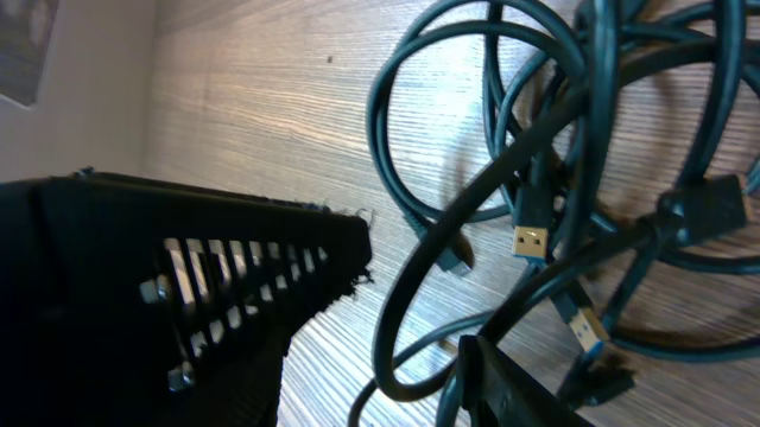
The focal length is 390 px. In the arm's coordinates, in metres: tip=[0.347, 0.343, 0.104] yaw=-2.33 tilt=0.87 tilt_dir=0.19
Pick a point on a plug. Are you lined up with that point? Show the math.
Plug: at (710, 206)
Going straight down, the gripper lands at: (549, 295)
Gap right in the picture ≈ 0.059 m
Gap up in the picture ≈ 0.038 m
Picture right, in the arm's axes = (cos(yaw), sin(yaw)) = (cos(-2.33), sin(-2.33)) = (-0.688, -0.725)
Picture up, in the arm's axes = (-sin(yaw), cos(yaw)) = (0.725, -0.688)
Move = gap right × picture right + gap up × picture up = 0.059 × (-0.688, -0.725) + 0.038 × (0.725, -0.688) = (-0.013, -0.069) m
Goal = tip + move = (0.347, 0.343) + (-0.013, -0.069) = (0.334, 0.274) m
Distance to move = √((-0.013)² + (-0.069)²) = 0.070 m
Lined up (within 0.02 m)? 0.070 ≥ 0.02, so no
